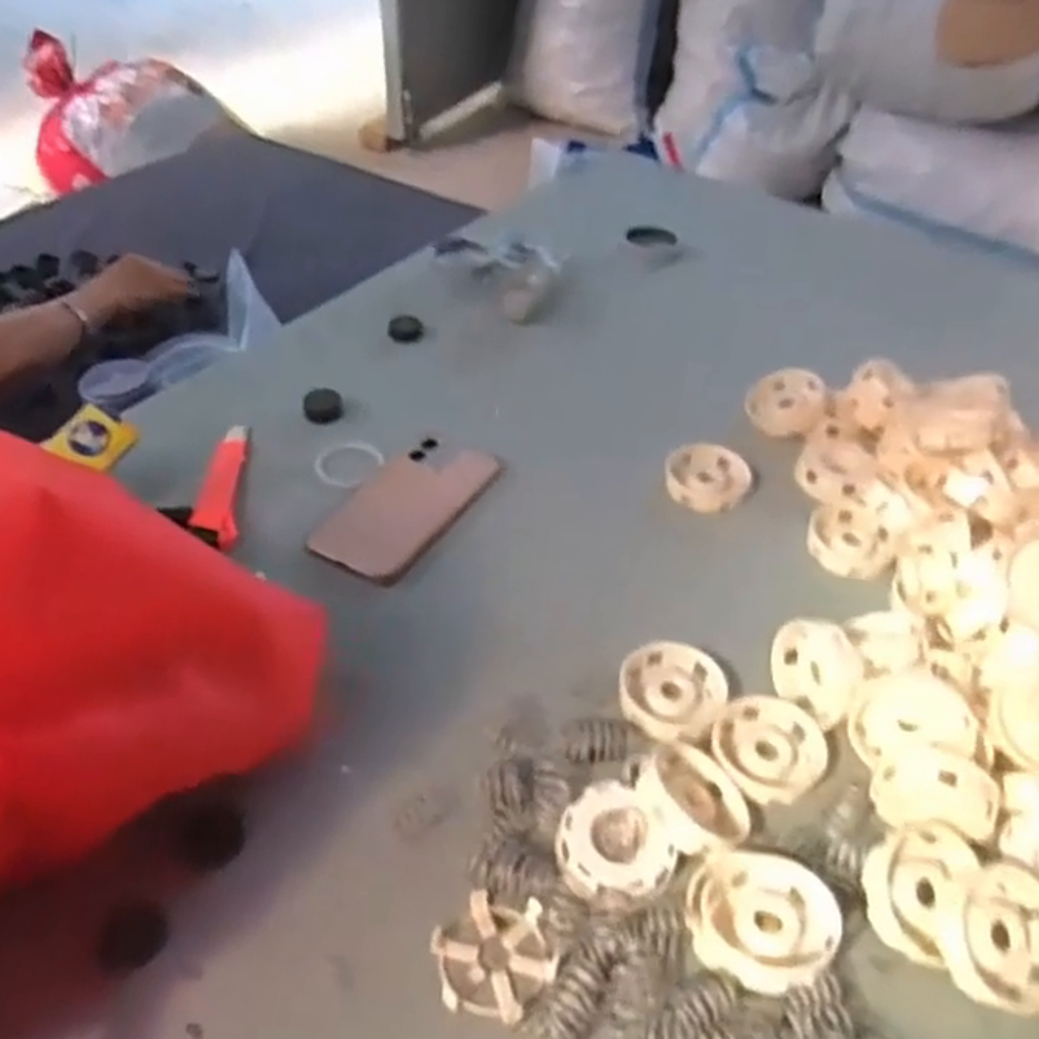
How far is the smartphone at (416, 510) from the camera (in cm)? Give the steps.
Edge pixels: (471, 450), (349, 571)
Physical span across the line of sight ≈ 13.5 cm
Span in the image = √((471 - 349)² + (571 - 450)²) = 172 px
Focal length ≈ 980 px
Depth = focal length × physical span / span in the image = 980 × 13.5 / 172 = 76.9 cm
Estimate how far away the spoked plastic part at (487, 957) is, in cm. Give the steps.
Edge pixels: (486, 890), (486, 1018)
Physical span across the line of sight ≈ 6.6 cm
Span in the image = 1018 - 890 = 128 px
Depth = focal length × physical span / span in the image = 980 × 6.6 / 128 = 50.5 cm
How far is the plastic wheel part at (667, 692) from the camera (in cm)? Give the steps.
Edge pixels: (618, 692), (729, 692)
Physical span across the line of sight ≈ 7.3 cm
Span in the image = 729 - 618 = 111 px
Depth = focal length × physical span / span in the image = 980 × 7.3 / 111 = 64.5 cm
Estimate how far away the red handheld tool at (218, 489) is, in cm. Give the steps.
Edge pixels: (234, 426), (220, 550)
Physical span across the line of sight ≈ 9.8 cm
Span in the image = √((234 - 220)² + (550 - 426)²) = 125 px
Depth = focal length × physical span / span in the image = 980 × 9.8 / 125 = 76.8 cm
